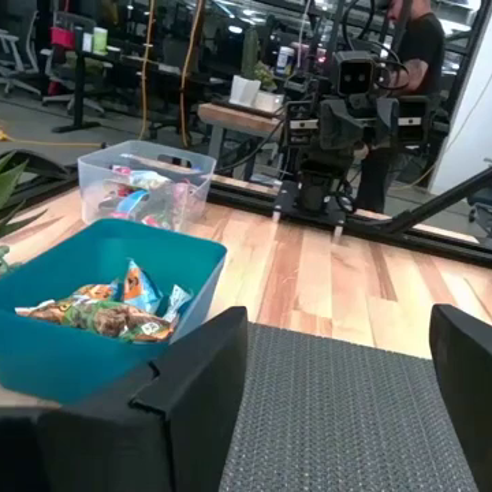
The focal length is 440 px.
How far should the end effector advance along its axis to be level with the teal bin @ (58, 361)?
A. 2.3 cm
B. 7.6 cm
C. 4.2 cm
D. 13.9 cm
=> D.
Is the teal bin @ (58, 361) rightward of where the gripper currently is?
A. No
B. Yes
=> A.
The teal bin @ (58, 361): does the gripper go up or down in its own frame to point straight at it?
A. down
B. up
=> A.
